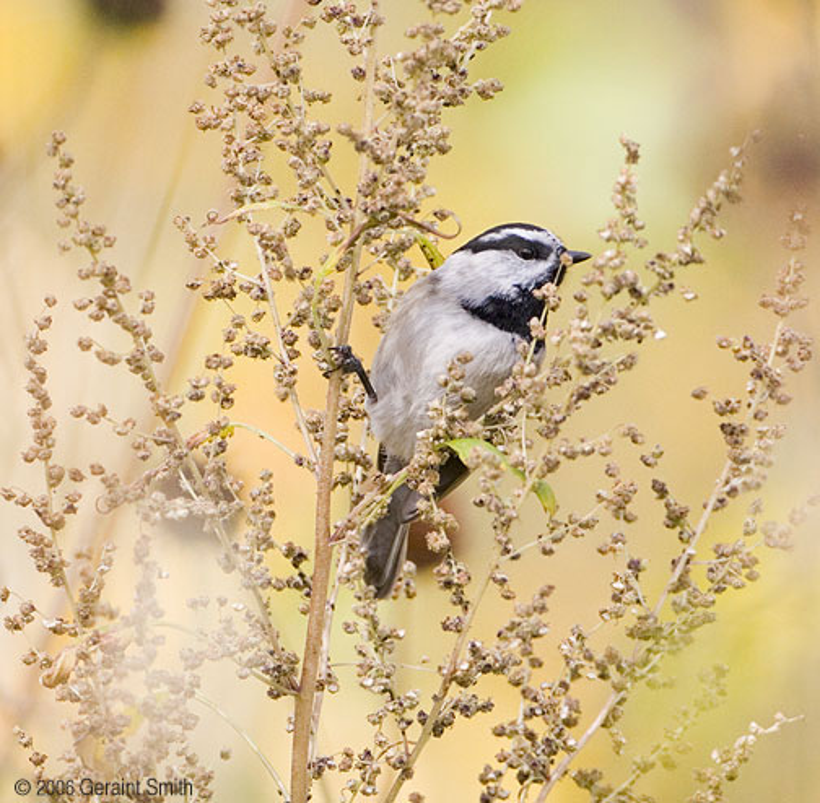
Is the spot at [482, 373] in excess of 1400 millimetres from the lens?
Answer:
no
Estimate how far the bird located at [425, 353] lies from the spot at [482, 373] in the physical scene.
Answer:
20 millimetres
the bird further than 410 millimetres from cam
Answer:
yes
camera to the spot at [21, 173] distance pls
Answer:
600 millimetres
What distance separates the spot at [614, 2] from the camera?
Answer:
670 millimetres
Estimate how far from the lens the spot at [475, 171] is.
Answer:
655 millimetres
